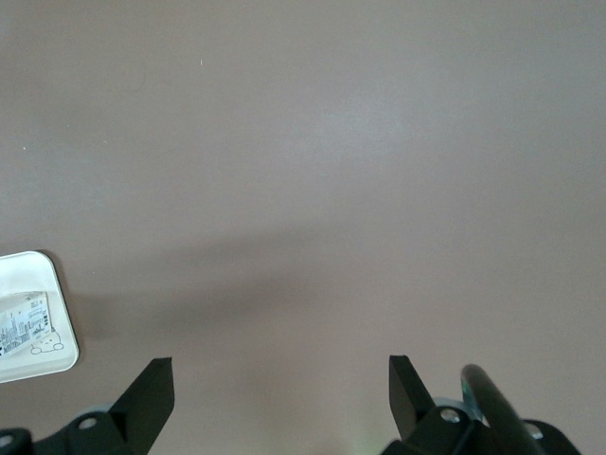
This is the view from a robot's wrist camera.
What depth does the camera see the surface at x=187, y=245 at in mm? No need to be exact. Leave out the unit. 615
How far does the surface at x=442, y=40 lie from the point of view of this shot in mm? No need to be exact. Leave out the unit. 560
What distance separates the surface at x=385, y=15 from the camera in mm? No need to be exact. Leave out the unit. 555
